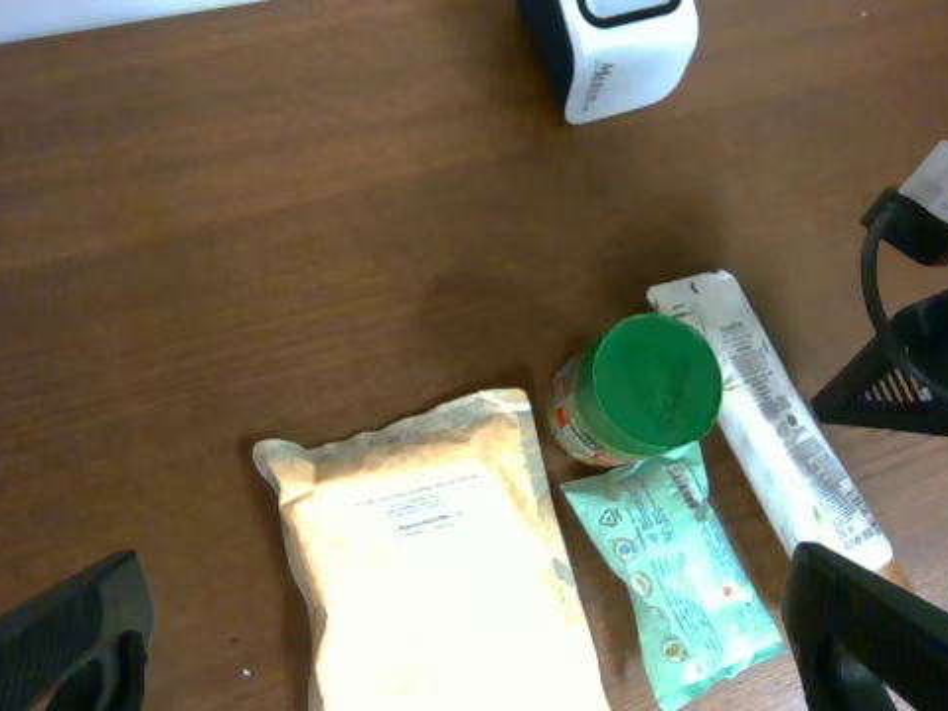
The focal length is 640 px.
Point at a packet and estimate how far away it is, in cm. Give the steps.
Pixel: (423, 536)
Edge pixels: (309, 604), (563, 546)
Span in pixels = sqrt((563 - 309)^2 + (604 - 546)^2) = 261 px
Physical span: about 13.3 cm
Depth = focal length * physical span / span in pixels = 640 * 13.3 / 261 = 32.6 cm
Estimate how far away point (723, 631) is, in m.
0.323
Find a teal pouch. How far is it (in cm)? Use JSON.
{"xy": [710, 634], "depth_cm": 32.1}
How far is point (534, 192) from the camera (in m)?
0.413
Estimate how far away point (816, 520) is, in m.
0.343
